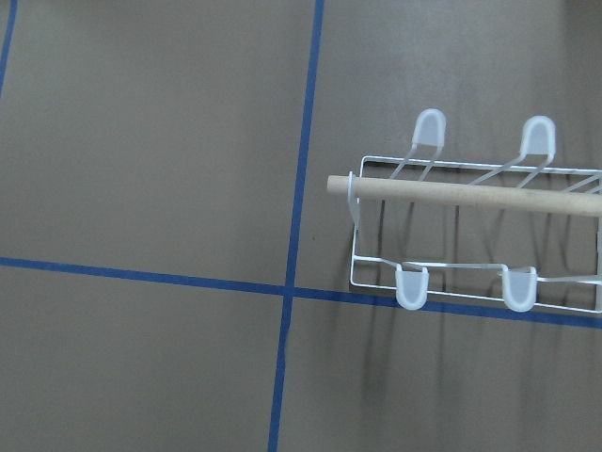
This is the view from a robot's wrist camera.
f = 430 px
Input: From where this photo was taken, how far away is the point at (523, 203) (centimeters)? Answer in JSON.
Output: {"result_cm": 26.1}
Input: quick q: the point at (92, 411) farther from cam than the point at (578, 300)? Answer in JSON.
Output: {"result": true}
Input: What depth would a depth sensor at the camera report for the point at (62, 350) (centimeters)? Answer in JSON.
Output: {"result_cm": 48.4}
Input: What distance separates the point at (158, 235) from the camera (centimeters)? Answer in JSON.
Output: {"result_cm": 48.3}
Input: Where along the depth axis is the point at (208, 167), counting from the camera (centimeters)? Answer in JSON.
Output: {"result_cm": 48.3}
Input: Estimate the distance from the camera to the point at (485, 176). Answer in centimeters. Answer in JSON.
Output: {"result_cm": 42.4}
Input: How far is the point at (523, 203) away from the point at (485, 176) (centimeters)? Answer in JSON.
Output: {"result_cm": 17.3}
